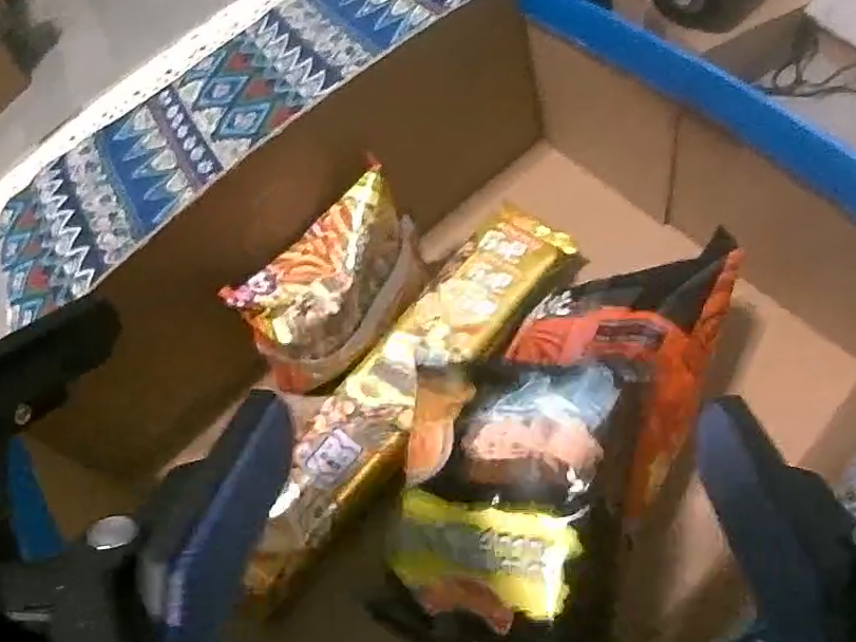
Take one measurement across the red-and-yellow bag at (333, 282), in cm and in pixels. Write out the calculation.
Actual size ~ 5.5 cm
Opposite edges: (296, 238), (380, 338)
Apparent size = sqrt((380 - 296)**2 + (338 - 238)**2) = 131 px
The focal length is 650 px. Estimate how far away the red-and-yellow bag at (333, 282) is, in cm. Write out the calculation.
Depth = focal length * actual size / apparent size = 650 * 5.5 / 131 = 27.3 cm
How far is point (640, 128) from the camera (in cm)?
28.6
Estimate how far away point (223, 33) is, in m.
0.457
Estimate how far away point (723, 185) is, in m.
0.264
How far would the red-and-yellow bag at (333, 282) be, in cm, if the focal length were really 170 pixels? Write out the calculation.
Depth = focal length * actual size / apparent size = 170 * 5.5 / 131 = 7.1 cm
